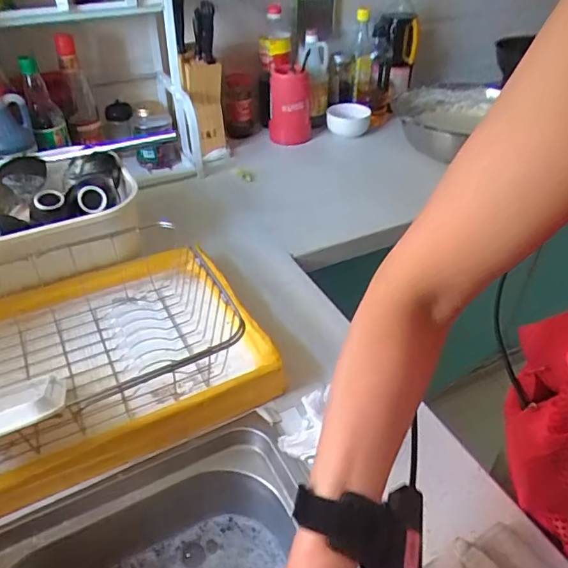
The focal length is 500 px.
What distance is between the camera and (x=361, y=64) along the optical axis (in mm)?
1262

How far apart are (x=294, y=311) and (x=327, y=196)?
41.0cm

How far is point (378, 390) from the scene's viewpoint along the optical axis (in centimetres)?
32.9

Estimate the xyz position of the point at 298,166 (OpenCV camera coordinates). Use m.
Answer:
(0.034, -0.264, 1.114)

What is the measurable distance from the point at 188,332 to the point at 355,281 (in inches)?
12.93

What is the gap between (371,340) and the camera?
32.7 cm

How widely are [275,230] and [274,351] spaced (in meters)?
0.444

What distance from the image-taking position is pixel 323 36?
1219 mm

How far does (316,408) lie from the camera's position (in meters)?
0.508

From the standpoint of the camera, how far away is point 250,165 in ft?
3.586

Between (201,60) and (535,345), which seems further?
(201,60)

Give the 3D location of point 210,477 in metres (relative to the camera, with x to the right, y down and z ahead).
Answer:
(-0.080, 0.211, 0.543)

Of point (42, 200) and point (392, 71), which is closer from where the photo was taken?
point (42, 200)

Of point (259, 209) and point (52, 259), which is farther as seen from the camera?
point (259, 209)

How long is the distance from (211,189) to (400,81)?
0.619 meters

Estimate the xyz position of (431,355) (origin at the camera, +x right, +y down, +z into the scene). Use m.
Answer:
(0.104, 0.050, 0.348)

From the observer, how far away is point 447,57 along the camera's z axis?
4.386ft

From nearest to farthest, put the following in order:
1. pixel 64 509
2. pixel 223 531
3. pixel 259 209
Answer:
1. pixel 64 509
2. pixel 223 531
3. pixel 259 209

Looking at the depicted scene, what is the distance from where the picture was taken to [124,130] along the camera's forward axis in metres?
1.131

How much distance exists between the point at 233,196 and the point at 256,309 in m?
0.360

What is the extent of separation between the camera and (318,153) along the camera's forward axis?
114.5 centimetres

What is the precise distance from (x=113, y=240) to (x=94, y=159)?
178 millimetres

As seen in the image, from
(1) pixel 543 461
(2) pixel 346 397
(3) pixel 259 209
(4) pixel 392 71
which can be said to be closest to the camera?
(2) pixel 346 397
